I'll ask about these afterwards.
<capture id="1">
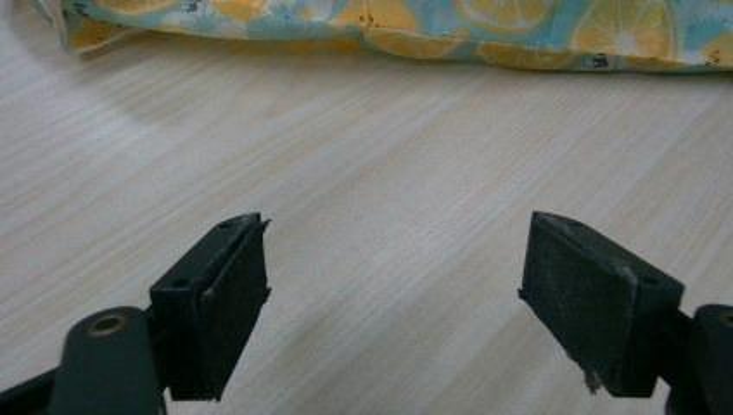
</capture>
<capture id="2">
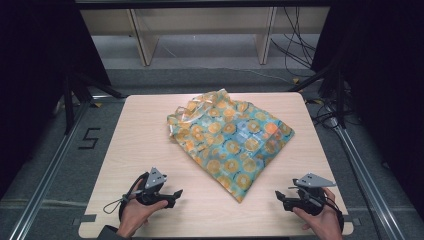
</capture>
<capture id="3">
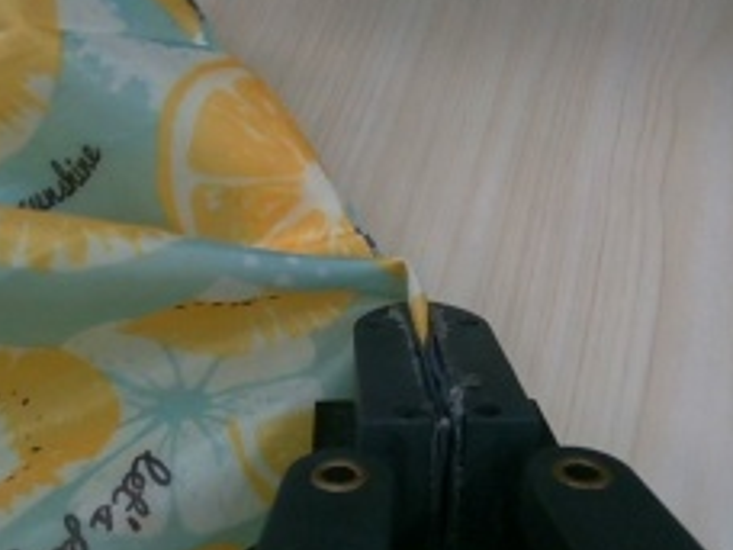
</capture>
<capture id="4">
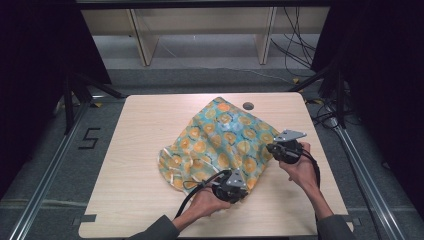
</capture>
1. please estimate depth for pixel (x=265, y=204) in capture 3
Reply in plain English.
Looks like 15.9 centimeters.
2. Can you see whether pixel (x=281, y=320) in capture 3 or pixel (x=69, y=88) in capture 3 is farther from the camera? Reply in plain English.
Pixel (x=69, y=88) in capture 3 is further.
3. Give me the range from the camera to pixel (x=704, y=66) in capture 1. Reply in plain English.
Somewhere near 23.0 centimeters.
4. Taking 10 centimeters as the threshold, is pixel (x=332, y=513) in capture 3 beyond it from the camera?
no
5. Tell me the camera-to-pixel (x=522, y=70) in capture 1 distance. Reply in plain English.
24.2 centimeters.
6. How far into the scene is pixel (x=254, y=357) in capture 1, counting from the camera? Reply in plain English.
It's 14.3 centimeters away.
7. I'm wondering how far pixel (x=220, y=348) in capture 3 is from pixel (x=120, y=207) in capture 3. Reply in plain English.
Estimated: 5.2 centimeters.
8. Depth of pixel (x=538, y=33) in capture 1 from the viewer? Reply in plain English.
About 23.5 centimeters from the camera.
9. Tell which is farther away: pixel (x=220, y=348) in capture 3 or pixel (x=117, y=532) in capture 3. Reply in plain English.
That would be pixel (x=220, y=348) in capture 3.
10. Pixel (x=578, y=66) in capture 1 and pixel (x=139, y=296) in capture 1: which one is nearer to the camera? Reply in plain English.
Pixel (x=139, y=296) in capture 1, it seems.
